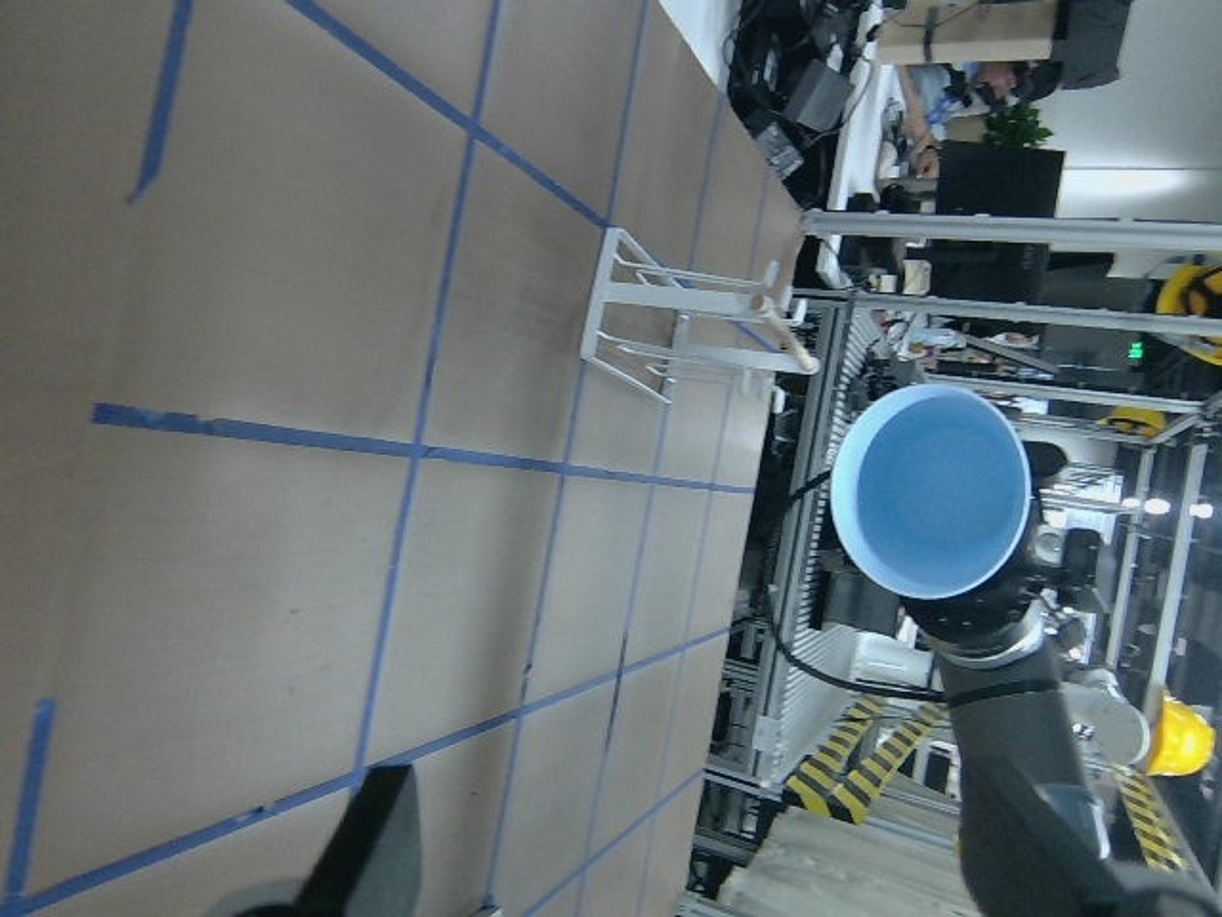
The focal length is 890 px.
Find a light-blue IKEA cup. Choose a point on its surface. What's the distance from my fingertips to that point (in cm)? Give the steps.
Where the fingertips would meet: pixel (685, 779), depth ~ 16.0 cm
Light-blue IKEA cup: pixel (930, 476), depth ~ 42.8 cm
Forward = object depth - fingertip depth = 42.8 - 16.0 = 26.8 cm
Right of the fingertips ~ 14.0 cm
Down from the fingertips ~ -5.0 cm
Distance = sqrt(forward**2 + right**2 + down**2) = sqrt(26.8**2 + 14.0**2 + (-5.0)**2) = 30.6 cm
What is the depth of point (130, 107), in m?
0.41
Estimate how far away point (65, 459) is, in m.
0.41
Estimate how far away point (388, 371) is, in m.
0.60
